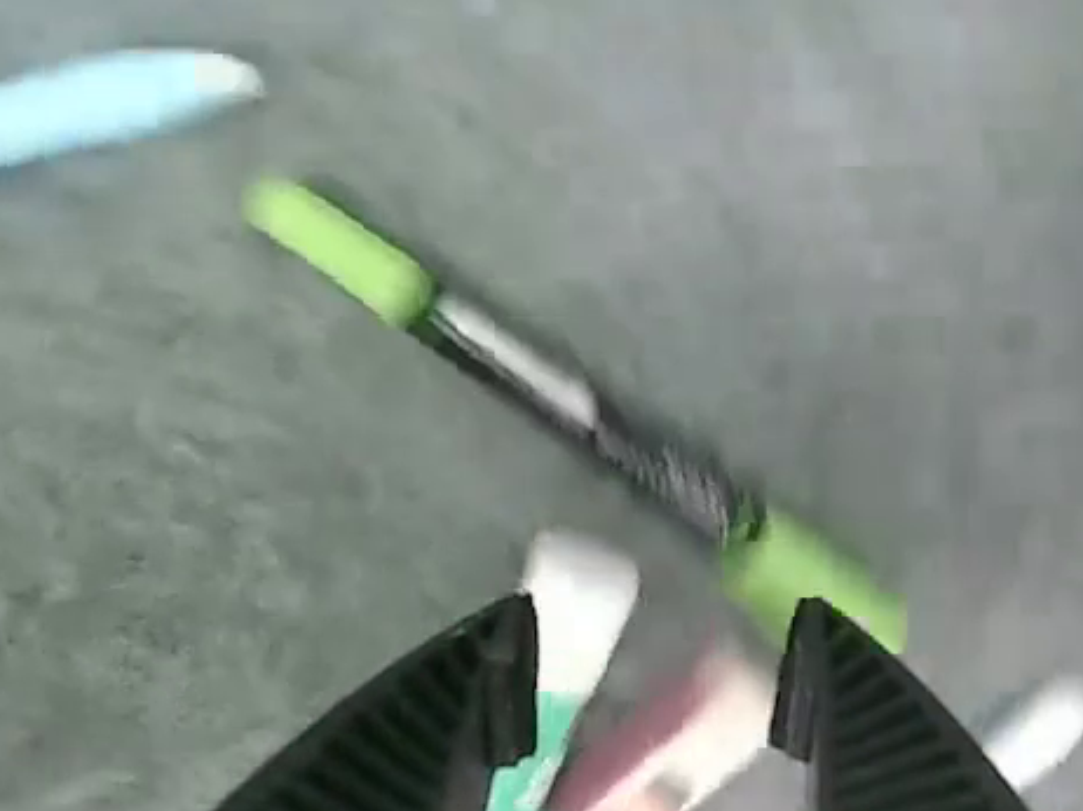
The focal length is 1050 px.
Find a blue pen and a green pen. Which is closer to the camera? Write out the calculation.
Blue pen: pixel (24, 118), depth: about 15.2 cm
Green pen: pixel (559, 394), depth: about 18.1 cm
Depths: 15.2 < 18.1
Closer: blue pen
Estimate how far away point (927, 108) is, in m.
0.181
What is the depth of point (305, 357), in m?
0.180
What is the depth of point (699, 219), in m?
0.182
